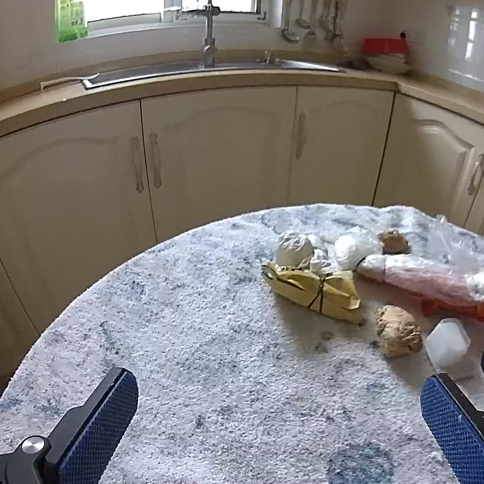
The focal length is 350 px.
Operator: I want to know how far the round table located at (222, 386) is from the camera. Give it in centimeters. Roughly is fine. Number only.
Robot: 20
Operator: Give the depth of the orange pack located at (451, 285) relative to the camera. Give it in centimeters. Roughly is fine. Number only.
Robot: 24
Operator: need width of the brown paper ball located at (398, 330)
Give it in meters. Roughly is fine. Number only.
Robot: 0.03
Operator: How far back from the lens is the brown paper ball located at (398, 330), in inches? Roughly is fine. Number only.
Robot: 8
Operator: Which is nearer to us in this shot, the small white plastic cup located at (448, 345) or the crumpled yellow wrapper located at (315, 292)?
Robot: small white plastic cup
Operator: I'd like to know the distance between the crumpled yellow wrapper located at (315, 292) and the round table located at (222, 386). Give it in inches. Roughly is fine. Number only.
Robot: 4
